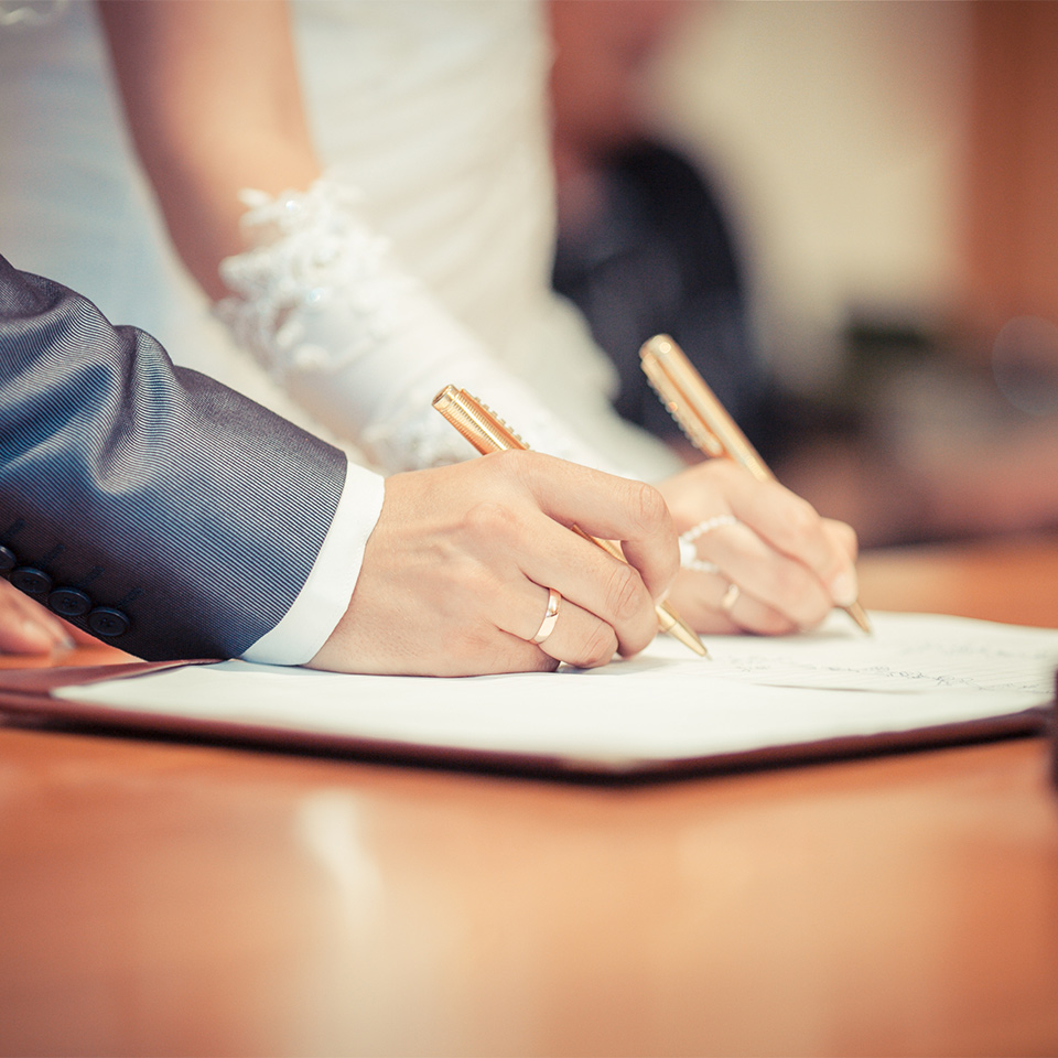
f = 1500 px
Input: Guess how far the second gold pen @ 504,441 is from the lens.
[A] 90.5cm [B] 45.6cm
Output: [B]
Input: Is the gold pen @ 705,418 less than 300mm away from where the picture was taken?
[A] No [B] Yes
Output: [A]
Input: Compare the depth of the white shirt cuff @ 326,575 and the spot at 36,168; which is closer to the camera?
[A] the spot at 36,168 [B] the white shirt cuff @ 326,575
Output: [B]
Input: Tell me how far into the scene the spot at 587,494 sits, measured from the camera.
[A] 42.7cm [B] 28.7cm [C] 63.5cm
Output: [A]
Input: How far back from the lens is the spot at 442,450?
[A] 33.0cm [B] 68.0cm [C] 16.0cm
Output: [B]
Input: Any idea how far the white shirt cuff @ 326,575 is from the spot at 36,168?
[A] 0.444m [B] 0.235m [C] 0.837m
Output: [A]
